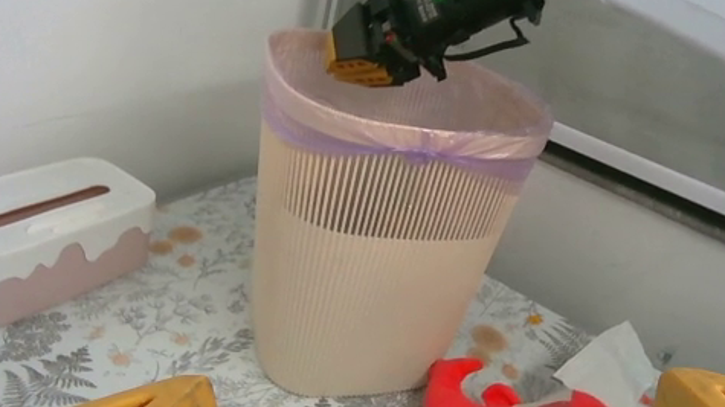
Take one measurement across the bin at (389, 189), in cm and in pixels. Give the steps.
Physical span: about 22.0 cm
Opposite edges: (257, 202), (494, 250)
Span in the image = sqrt((494 - 257)^2 + (250 - 202)^2) = 242 px
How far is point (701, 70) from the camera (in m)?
0.751
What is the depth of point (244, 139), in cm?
98.3
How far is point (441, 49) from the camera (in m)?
0.533
